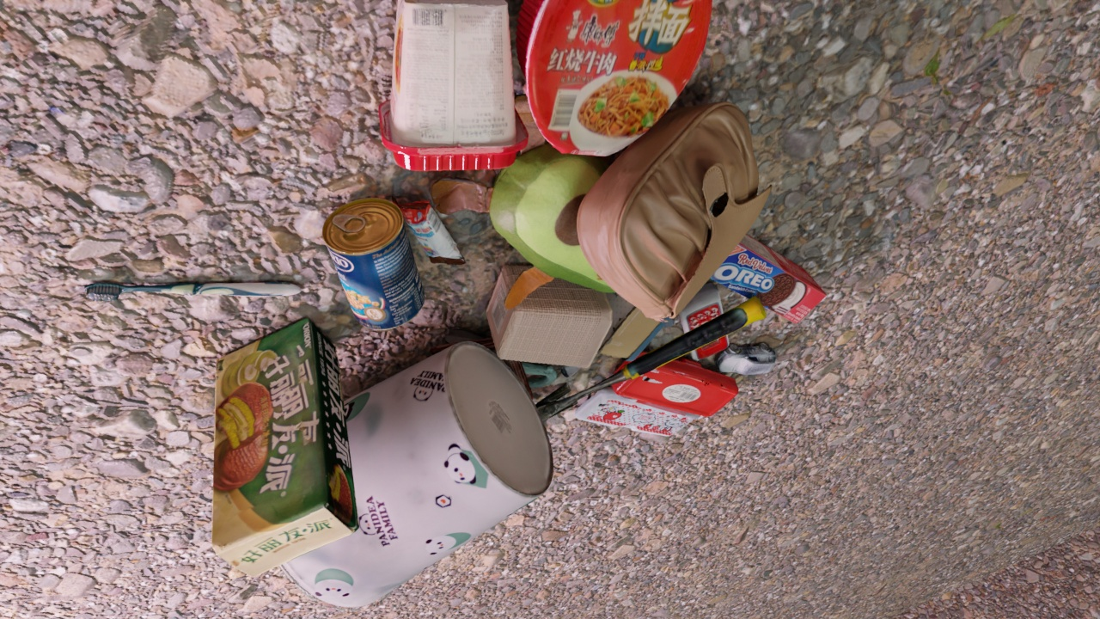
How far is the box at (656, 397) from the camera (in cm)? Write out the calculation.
Endpoints: (575, 416), (737, 386)
True size ≈ 23.3 cm
Size in pixels = √((737 − 575)² + (416 − 386)²) = 165 px
Focal length ≈ 790 px
Depth = focal length × true size / size in pixels = 790 × 23.3 / 165 = 111.6 cm
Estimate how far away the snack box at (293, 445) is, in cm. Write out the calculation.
Endpoints: (264, 336), (290, 560)
True size ≈ 22.2 cm
Size in pixels = √((290 − 264)² + (560 − 336)²) = 226 px
Depth = focal length × true size / size in pixels = 790 × 22.2 / 226 = 77.6 cm
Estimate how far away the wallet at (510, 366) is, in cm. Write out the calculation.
Endpoints: (430, 349), (532, 394)
True size ≈ 13.4 cm
Size in pixels = √((532 − 430)² + (394 − 349)²) = 111 px
Depth = focal length × true size / size in pixels = 790 × 13.4 / 111 = 95.4 cm
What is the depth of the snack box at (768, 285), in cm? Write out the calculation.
Endpoints: (727, 256), (815, 306)
True size ≈ 12.2 cm
Size in pixels = √((815 − 727)² + (306 − 256)²) = 101 px
Depth = focal length × true size / size in pixels = 790 × 12.2 / 101 = 95.4 cm
